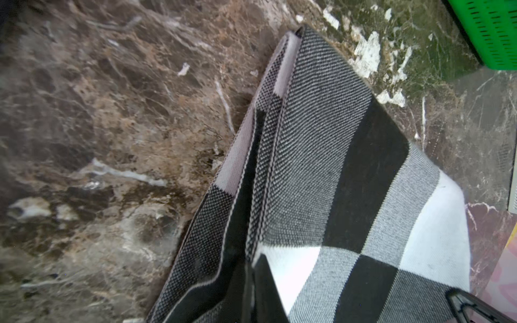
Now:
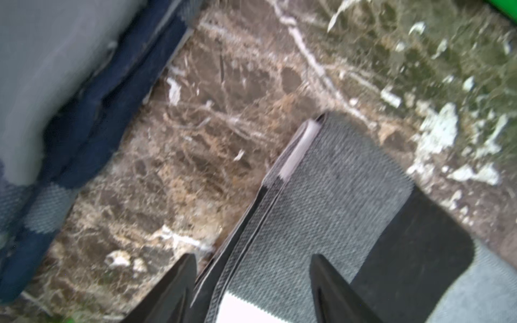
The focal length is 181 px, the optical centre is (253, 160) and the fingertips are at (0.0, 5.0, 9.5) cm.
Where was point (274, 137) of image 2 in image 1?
[222, 51]
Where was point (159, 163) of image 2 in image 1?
[73, 75]
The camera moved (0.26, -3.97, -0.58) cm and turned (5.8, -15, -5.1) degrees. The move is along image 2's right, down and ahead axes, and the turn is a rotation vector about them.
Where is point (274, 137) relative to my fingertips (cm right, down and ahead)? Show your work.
Match in image 1: (222, 51)
Lens distortion: small
With the camera's turn undone = (222, 51) rotated by (-5.8, 15, 5.1) degrees = (279, 75)
Disparity in y = 75 − 137 = -62 px
Pixels from centre = 75 − 160 = -85 px
Depth = (focal length × move down − pixels from centre × move ahead) / disparity = (181 × (-3.97) − (-85) × (-0.58)) / (-62) = (-718.57 − 49.3) / (-62) = -767.87 / (-62) = 12.4 cm
Right of the camera = (x − centre x) × depth / focal length = (274 − 253) × 12.4 / 181 = 1.4 cm
Down from the camera = (y − centre y) × depth / focal length = (137 − 160) × 12.4 / 181 = -1.6 cm
Offset = (right, down, depth) − fingertips = (1.4, -1.6, 12.4) − (0.0, 5.0, 9.5) = (1.4, -6.6, 2.9) cm
Between the fingers? no
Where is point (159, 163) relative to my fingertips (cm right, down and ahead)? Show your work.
Match in image 1: (73, 75)
Lens distortion: small
With the camera's turn undone = (73, 75) rotated by (-5.8, 15, 5.1) degrees = (159, 99)
Disparity in y = 99 − 163 = -64 px
Pixels from centre = 99 − 160 = -61 px
Depth = (focal length × move down − pixels from centre × move ahead) / disparity = (181 × (-3.97) − (-61) × (-0.58)) / (-64) = (-718.57 − 35.38) / (-64) = -753.95 / (-64) = 11.8 cm
Right of the camera = (x − centre x) × depth / focal length = (159 − 253) × 11.8 / 181 = -6.1 cm
Down from the camera = (y − centre y) × depth / focal length = (163 − 160) × 11.8 / 181 = 0.2 cm
Offset = (right, down, depth) − fingertips = (-6.1, 0.2, 11.8) − (0.0, 5.0, 9.5) = (-6.1, -4.8, 2.3) cm
Between the fingers? no
